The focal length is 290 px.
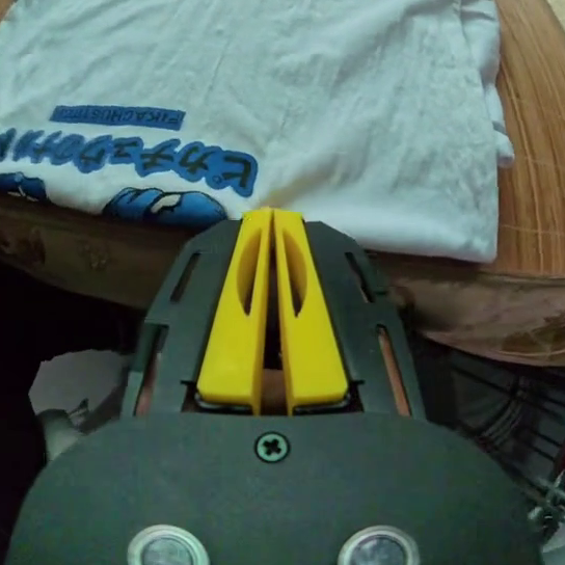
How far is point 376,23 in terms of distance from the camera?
0.18m

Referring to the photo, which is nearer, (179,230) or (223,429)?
(223,429)

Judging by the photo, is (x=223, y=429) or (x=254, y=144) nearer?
(x=223, y=429)

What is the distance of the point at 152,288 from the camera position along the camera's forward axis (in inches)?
8.96

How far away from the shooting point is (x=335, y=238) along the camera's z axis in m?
0.10

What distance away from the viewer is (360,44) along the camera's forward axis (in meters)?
0.19

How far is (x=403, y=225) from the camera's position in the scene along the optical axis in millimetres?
183

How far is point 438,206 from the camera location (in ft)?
0.60

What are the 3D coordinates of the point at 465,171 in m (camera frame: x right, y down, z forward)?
(0.133, -0.074, 0.173)

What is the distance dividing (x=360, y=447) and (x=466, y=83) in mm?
257

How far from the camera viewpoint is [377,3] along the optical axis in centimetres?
19.0

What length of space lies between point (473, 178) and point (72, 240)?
315 mm

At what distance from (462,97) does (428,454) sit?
239 millimetres

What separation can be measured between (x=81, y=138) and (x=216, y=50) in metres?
0.14

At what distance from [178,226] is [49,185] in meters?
0.12

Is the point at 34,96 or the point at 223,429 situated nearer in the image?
the point at 223,429

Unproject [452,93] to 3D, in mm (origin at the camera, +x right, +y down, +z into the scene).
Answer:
(136, -141, 171)

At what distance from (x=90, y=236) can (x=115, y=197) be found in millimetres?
49

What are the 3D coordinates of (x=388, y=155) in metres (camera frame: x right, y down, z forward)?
(0.078, -0.089, 0.186)

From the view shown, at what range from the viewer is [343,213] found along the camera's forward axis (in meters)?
0.18

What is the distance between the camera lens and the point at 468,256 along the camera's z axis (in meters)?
0.18
